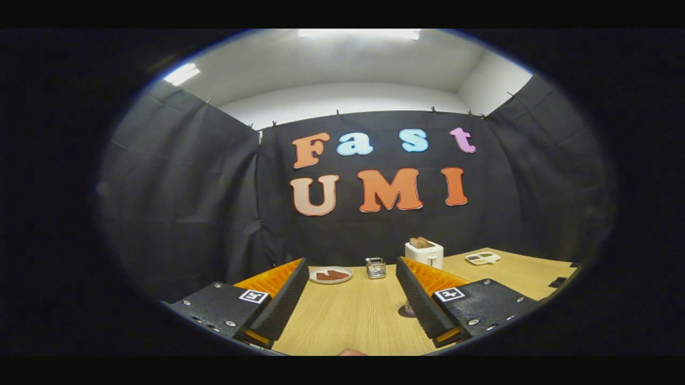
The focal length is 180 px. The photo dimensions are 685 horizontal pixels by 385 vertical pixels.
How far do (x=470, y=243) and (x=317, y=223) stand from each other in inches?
35.24

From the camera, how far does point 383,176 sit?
0.90 metres

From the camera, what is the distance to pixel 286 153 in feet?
3.29

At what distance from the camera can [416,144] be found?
88.8 cm

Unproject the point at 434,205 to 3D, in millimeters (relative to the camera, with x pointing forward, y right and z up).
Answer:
(845, 468, -33)

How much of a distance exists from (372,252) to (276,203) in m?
0.64

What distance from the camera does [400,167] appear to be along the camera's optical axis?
887 millimetres

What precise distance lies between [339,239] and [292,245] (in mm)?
288

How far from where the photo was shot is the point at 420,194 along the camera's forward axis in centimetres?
85.8

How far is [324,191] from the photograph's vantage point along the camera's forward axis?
3.085 feet

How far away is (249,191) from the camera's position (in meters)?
0.96

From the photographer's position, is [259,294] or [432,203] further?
[432,203]

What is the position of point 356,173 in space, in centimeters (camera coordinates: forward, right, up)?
(92.0, 5.2, 15.9)

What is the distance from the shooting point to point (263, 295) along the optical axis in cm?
7.0

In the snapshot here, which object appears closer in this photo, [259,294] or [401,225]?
[259,294]

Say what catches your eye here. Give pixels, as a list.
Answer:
- small striped cup [376,268]

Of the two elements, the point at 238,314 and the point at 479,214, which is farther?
the point at 479,214

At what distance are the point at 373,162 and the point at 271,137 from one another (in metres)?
0.70
